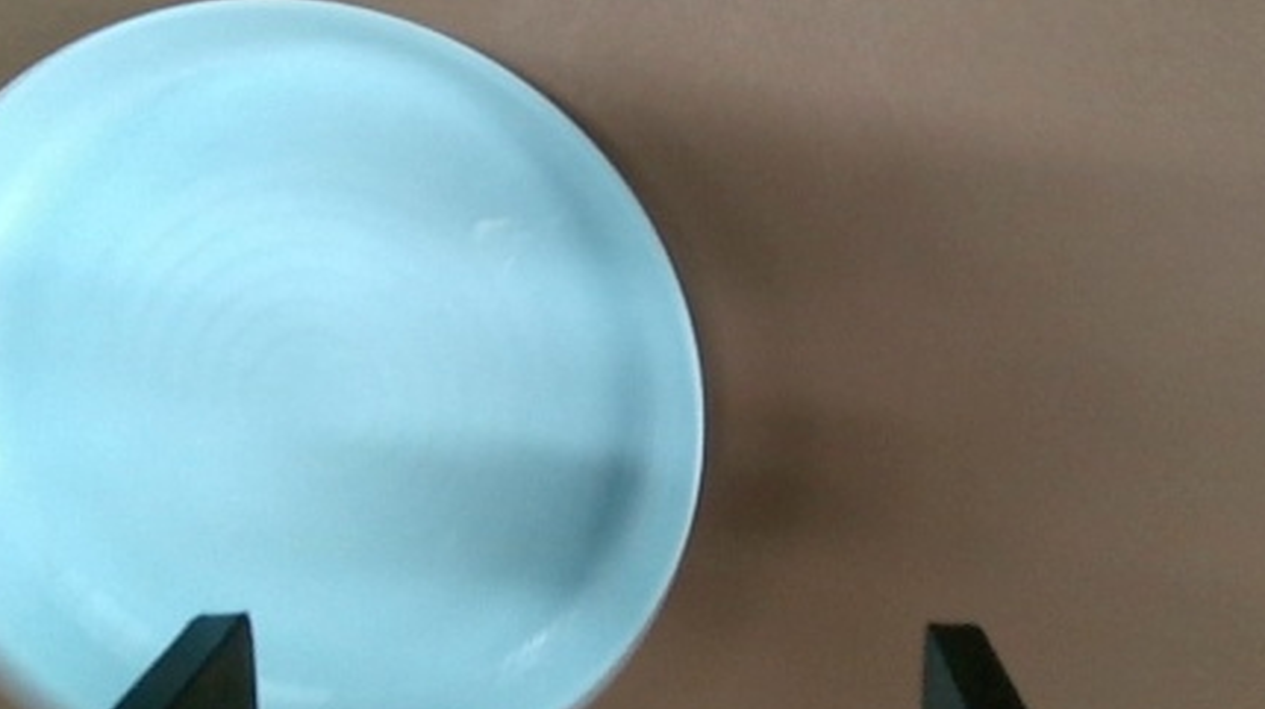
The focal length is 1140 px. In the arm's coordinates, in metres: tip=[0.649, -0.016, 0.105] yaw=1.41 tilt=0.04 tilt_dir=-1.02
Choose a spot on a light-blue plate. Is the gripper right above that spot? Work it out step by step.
Light-blue plate: pixel (272, 319)
Going straight down, the gripper lands at: (636, 437)
Error right in the picture ≈ -0.084 m
Error up in the picture ≈ 0.027 m
Picture right, in the arm's axes = (cos(yaw), sin(yaw)) = (cos(1.41), sin(1.41)) = (0.160, 0.987)
Picture up, in the arm's axes = (-sin(yaw), cos(yaw)) = (-0.987, 0.160)
Move = error right × picture right + error up × picture up = -0.084 × (0.160, 0.987) + 0.027 × (-0.987, 0.160) = (-0.040, -0.079) m
Target = tip + move = (0.649, -0.016) + (-0.040, -0.079) = (0.609, -0.095) m
Distance to move = √((-0.040)² + (-0.079)²) = 0.089 m
Lined up (within 0.02 m)? 0.089 ≥ 0.02, so no
